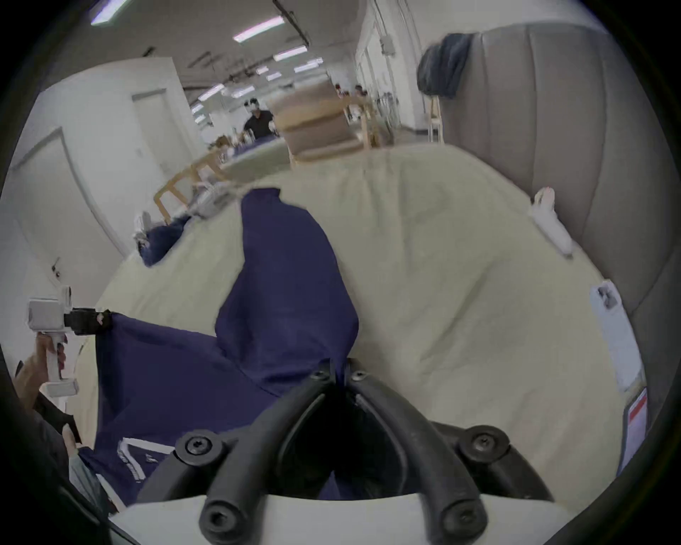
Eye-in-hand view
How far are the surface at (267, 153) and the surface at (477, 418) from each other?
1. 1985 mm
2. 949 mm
1
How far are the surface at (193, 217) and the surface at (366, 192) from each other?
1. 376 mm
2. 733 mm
2
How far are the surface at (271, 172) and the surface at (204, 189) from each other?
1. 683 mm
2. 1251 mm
2
